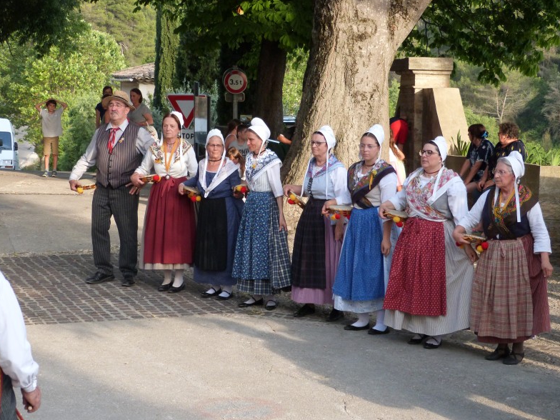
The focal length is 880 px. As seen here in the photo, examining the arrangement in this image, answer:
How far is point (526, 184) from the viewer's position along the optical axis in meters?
11.2

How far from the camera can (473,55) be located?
19719 mm

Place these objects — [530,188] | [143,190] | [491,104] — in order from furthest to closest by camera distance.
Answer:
[491,104] → [143,190] → [530,188]

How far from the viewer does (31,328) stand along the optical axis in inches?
293

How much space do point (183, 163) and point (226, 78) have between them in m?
10.4

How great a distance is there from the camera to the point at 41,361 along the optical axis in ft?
21.3

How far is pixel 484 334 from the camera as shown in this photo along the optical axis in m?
6.73

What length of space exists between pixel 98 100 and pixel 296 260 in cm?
4414

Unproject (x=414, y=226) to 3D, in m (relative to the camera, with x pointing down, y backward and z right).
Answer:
(0.13, -7.16, 1.10)

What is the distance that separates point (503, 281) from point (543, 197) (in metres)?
4.68

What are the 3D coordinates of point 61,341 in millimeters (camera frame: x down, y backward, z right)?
(1059, -7064, -1759)

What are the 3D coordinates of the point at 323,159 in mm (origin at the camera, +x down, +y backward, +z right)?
(-450, -7861, 392)

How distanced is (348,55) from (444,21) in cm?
953

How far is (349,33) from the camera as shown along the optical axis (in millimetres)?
11037

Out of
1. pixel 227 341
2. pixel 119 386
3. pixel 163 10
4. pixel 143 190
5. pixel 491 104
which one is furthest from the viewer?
pixel 491 104

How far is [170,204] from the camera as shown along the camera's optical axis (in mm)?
9161

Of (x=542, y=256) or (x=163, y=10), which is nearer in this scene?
(x=542, y=256)

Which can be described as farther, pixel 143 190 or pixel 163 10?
pixel 163 10

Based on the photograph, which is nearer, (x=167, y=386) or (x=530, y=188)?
(x=167, y=386)

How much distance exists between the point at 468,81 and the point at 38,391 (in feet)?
177

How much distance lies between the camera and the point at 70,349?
22.5 feet

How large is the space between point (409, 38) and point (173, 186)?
13.1m

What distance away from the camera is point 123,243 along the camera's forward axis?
9.59 meters
